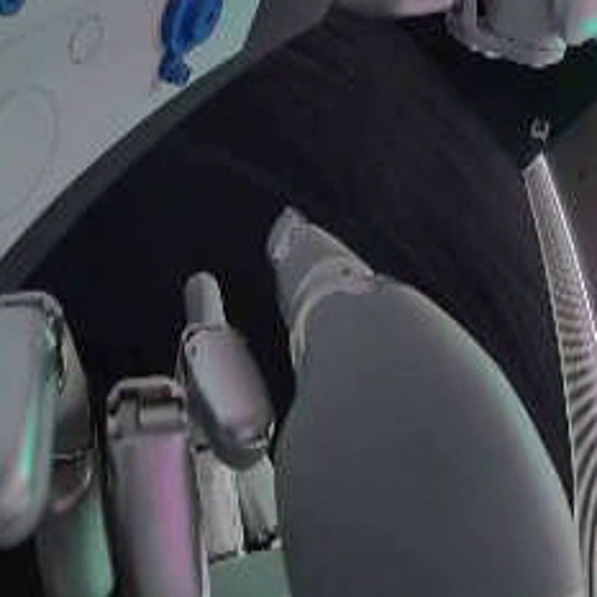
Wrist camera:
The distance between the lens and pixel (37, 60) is 5 inches.
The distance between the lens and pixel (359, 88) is 53 inches.
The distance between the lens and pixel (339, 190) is 38 inches.
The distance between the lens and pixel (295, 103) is 40 inches.
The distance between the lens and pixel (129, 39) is 7 inches.
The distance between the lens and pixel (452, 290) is 44 inches.
